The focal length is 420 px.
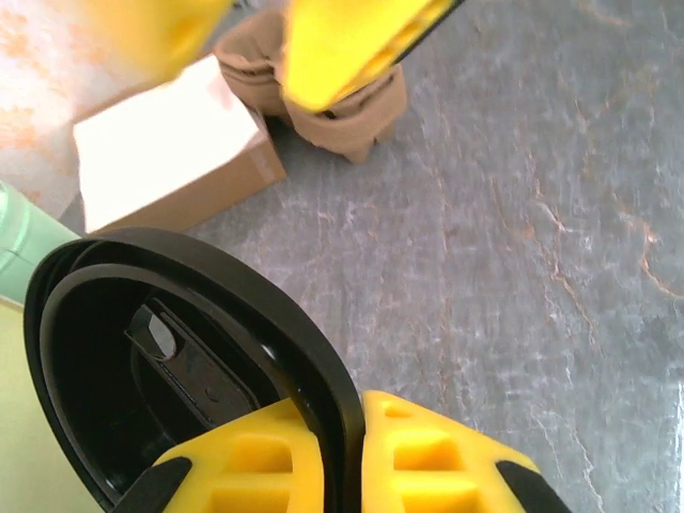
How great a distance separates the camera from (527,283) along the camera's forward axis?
34.2 centimetres

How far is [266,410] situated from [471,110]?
1.456ft

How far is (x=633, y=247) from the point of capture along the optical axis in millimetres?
336

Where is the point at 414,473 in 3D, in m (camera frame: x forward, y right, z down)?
(0.060, 0.011, 0.031)

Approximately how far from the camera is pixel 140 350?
10.9 centimetres

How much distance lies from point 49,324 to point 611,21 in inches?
23.46

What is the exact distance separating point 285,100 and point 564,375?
13.36 inches

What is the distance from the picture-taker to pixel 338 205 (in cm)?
42.8

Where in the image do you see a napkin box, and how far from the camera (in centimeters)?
(171, 155), 45.1 centimeters

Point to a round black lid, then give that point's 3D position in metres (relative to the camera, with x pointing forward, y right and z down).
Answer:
(160, 363), at (0.109, -0.046, 0.028)

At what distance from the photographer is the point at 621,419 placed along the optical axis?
0.281m

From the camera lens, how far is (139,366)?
114mm

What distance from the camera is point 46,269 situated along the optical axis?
87 mm

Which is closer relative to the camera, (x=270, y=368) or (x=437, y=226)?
(x=270, y=368)

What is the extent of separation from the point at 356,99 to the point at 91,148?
1.099 feet

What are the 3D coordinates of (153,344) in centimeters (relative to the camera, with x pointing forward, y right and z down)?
(10.8, -4.7, 2.3)

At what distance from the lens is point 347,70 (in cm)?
13.4

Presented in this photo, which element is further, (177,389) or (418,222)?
(418,222)

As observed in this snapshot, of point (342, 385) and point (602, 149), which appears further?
point (602, 149)
